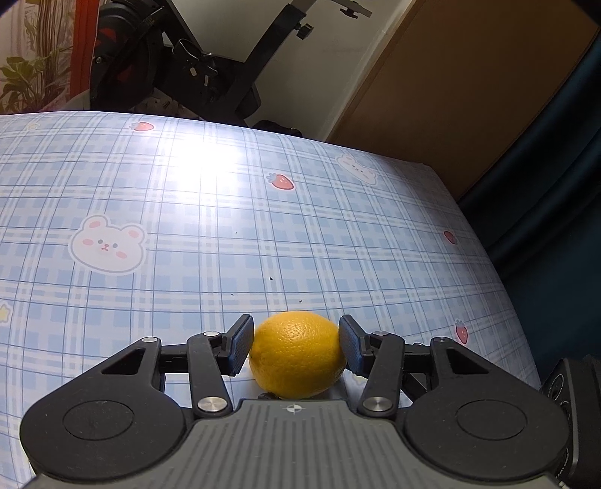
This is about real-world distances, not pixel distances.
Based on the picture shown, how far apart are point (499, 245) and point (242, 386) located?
545 mm

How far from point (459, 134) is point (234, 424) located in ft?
1.880

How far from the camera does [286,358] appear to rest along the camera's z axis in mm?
134

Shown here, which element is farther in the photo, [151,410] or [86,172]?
[86,172]

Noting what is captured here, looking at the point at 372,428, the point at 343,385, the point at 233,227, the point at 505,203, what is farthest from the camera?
the point at 505,203

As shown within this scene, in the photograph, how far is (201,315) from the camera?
0.181m

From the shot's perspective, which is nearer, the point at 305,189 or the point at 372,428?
the point at 372,428

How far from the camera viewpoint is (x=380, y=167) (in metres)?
0.408

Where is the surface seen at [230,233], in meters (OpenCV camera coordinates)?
(-0.054, -0.016, 0.229)

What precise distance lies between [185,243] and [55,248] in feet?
0.360

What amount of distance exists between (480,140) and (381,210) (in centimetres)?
32.2

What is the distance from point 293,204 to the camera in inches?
10.93

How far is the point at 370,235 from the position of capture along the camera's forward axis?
0.980 feet

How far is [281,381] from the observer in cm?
13.5

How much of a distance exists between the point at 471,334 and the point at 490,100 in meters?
0.413

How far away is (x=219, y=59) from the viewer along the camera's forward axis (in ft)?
2.255

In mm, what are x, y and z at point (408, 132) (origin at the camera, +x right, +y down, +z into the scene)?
(216, -227, 470)

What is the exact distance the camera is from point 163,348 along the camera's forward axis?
0.295 ft

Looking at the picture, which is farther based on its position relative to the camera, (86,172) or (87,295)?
(86,172)

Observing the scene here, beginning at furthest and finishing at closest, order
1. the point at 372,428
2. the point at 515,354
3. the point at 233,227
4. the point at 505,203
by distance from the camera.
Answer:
the point at 505,203
the point at 515,354
the point at 233,227
the point at 372,428

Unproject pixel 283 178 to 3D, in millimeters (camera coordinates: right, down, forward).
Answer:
(-13, -79, 295)

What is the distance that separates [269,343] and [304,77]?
1078 mm

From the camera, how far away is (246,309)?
0.197 metres
